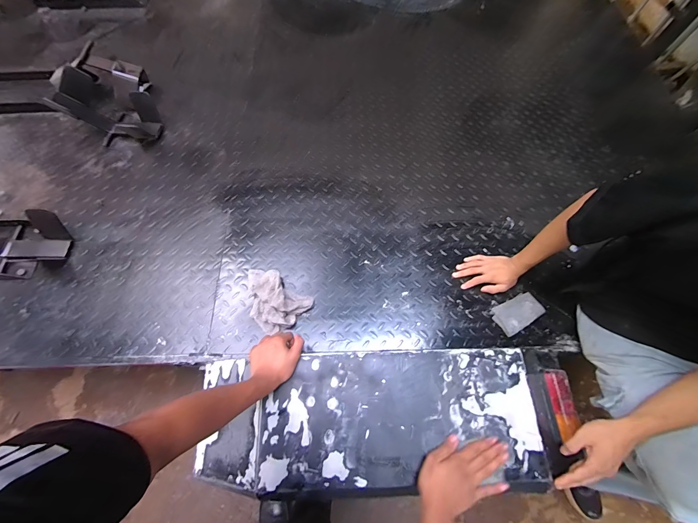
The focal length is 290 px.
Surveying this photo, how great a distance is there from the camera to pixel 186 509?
1.031 m

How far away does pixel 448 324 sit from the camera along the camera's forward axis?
0.749 meters

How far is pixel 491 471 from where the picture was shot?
0.534 meters

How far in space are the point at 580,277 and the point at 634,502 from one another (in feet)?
3.118

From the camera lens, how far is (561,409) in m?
0.610

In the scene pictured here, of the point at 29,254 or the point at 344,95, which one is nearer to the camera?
the point at 29,254

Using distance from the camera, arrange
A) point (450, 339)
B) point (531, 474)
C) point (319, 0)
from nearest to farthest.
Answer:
1. point (531, 474)
2. point (450, 339)
3. point (319, 0)

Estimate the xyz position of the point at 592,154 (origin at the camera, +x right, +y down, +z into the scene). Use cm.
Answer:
(79.9, -35.0, 96.6)

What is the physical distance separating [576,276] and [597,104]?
0.793 metres

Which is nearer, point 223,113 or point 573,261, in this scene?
point 573,261

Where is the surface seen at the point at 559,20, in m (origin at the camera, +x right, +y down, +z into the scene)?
(0.918, -1.052, 1.281)

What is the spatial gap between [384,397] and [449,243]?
0.464 metres

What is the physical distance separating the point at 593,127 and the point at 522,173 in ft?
1.117

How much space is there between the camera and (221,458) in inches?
23.52

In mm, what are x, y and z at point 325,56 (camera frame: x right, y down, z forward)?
(-90, -802, 1151)

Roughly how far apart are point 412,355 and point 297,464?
0.298 m

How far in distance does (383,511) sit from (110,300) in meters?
1.085

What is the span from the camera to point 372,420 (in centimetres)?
56.9

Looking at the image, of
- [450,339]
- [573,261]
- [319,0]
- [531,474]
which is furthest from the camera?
[319,0]

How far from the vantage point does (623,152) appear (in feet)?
3.136

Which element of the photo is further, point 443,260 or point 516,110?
point 516,110

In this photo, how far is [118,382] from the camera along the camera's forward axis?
3.944 feet

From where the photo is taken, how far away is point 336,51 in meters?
1.171
